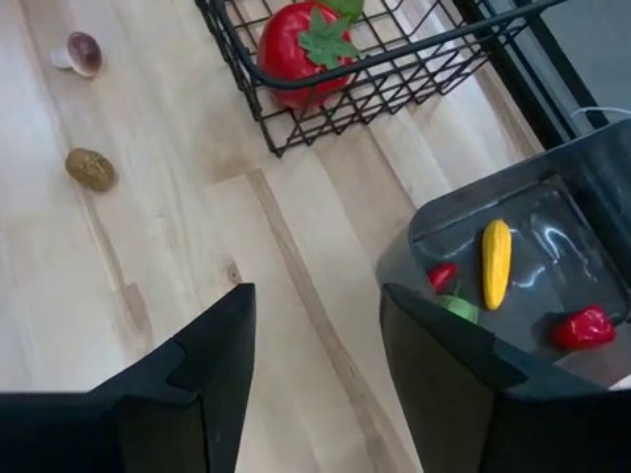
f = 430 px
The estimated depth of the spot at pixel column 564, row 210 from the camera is 35 cm.
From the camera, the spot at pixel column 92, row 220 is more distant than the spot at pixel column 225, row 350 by 21 cm.
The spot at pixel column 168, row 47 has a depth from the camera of 33 cm.
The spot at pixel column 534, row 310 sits 32 cm from the camera.
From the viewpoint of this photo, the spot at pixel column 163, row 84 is 32 cm away.
